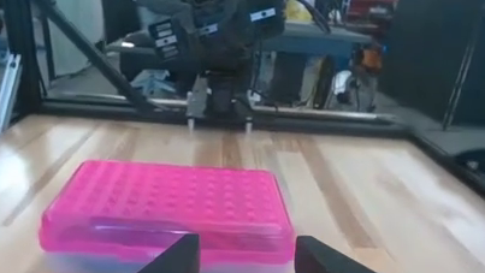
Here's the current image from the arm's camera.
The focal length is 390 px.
> Whether the box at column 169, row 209 is to the gripper's right. True or false?
false
> How much further along its pointing direction must the tool tip go to reach the level of the box? Use a full sentence.
In the gripper's forward direction, the gap from the tips to the box measures 20.2 centimetres.
